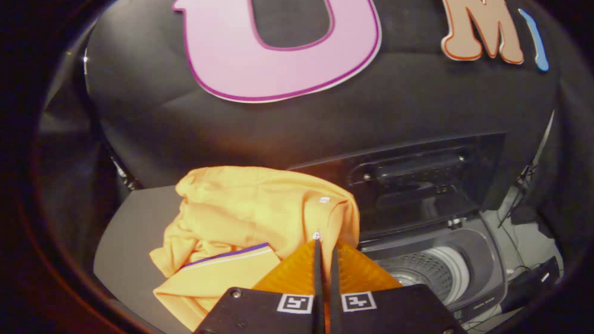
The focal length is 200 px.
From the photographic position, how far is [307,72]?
0.207 metres

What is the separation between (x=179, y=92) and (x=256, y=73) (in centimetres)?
12.1

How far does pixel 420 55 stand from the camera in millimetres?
174

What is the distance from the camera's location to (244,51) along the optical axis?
19.6cm

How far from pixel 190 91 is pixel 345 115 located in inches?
8.59

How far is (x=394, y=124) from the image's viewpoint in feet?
0.778

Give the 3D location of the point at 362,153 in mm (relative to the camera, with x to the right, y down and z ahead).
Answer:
(92, -22, 264)

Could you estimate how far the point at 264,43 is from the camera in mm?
190

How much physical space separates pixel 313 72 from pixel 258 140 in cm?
12.8

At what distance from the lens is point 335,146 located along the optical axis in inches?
10.48

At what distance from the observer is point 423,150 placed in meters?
0.250

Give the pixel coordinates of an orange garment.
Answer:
(252,210)

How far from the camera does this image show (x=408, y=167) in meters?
0.267

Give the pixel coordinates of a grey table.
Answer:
(133, 228)

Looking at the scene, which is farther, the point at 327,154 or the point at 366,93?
the point at 327,154

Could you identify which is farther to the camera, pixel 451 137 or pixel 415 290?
pixel 451 137

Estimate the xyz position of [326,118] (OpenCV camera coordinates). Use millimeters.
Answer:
(36, -71, 241)

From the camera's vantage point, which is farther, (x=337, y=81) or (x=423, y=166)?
(x=423, y=166)

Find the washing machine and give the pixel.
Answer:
[468, 264]

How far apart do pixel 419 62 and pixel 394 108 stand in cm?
8.4

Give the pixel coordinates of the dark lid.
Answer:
(420, 175)
